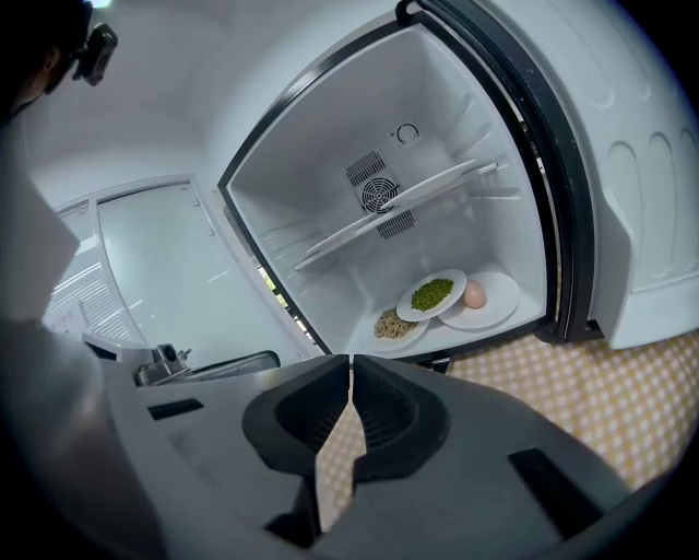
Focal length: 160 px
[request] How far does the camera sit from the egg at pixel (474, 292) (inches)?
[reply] 9.3 inches
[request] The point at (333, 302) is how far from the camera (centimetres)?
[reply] 36.4 centimetres
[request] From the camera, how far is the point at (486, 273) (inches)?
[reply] 10.9 inches
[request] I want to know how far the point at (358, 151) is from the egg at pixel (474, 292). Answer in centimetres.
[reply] 37.0 centimetres
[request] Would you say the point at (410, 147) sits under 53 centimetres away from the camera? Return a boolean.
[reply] true
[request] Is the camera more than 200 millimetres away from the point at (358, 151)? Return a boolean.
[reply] true
